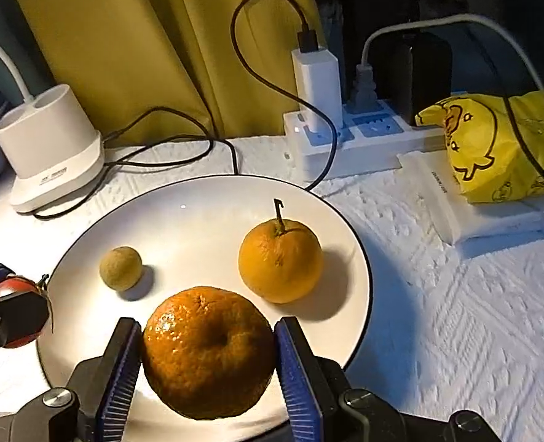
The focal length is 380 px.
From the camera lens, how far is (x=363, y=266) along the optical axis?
182mm

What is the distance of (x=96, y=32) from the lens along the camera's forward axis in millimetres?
273

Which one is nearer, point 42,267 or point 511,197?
point 511,197

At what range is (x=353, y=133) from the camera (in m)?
0.28

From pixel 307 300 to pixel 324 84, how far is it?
15.6 cm

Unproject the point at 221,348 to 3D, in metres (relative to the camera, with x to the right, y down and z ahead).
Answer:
(-0.014, 0.036, 0.103)

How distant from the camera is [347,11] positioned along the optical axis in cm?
30.8

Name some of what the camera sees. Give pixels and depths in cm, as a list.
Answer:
- dark orange mandarin [206, 353]: 10.1 cm
- small greenish-brown round fruit [120, 267]: 20.5 cm
- power strip [353, 131]: 28.3 cm
- white plate [200, 218]: 24.5 cm
- yellow duck bag [496, 158]: 19.8 cm

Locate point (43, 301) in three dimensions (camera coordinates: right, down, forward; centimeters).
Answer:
(-8.9, 3.2, 12.7)

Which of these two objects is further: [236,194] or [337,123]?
[337,123]

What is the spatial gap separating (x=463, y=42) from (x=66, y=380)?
1.392ft

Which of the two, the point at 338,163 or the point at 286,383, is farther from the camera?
the point at 338,163

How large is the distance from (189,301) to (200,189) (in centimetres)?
14.8

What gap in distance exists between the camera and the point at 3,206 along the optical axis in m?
0.31

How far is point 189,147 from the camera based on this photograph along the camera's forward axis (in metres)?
0.34

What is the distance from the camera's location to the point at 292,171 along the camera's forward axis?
301 mm

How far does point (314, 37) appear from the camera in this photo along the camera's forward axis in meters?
0.27

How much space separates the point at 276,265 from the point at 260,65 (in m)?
0.19
